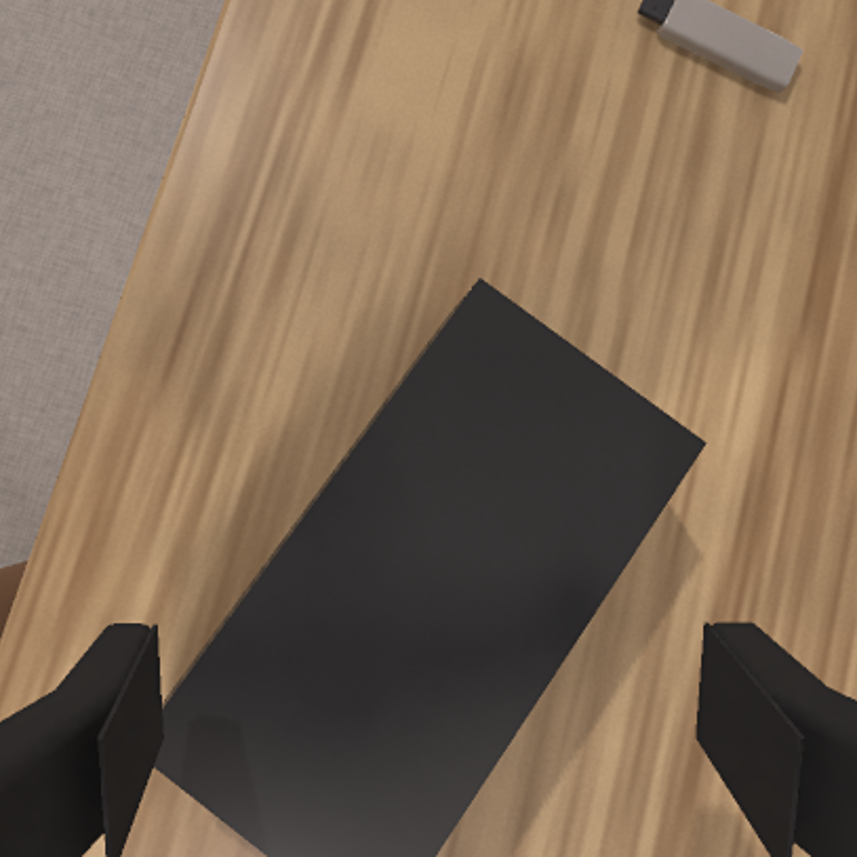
Input: pointing line of jaws within 5 cm of the point at (377, 485)
Output: Yep.
Input: pointing line of jaws within 3 cm of the point at (679, 329)
Output: Nope.
Input: From the jaws, how far left or right is the plug seen at (723, 36)?
Output: 8.0 cm to the right or so.
Input: how far to strafe and how far to raise or lower to aim at the point at (226, 213)
Output: Go 4.2 cm to the left and 6.7 cm up.
Input: Which direction along the image's vertical axis must the gripper shift to point at the plug seen at (723, 36)?
Output: Needs to go up.
Input: Am I, at my fingertips, closer than 1.3 cm to the block seen at (424, 594)?
Output: Nope.
